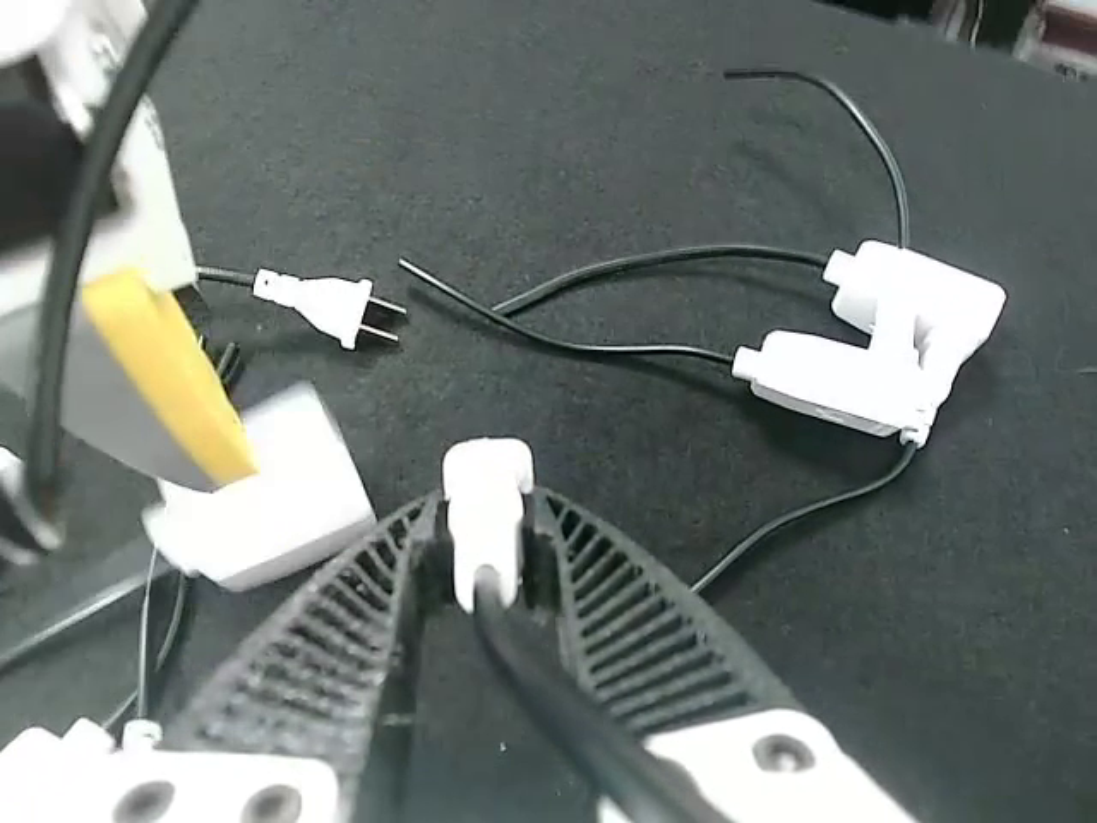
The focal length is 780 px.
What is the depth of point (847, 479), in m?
0.255
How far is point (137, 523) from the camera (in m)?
0.247
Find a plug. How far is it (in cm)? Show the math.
Location: (336, 304)
Edge pixels: (325, 333), (331, 278)
Apparent span = √((331 - 325)² + (333 - 278)²) = 55 px
Actual span ≈ 1.9 cm
Distance from the camera = focal length · actual span / apparent span = 780 · 1.9 / 55 = 26.9 cm
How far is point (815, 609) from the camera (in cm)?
23.4
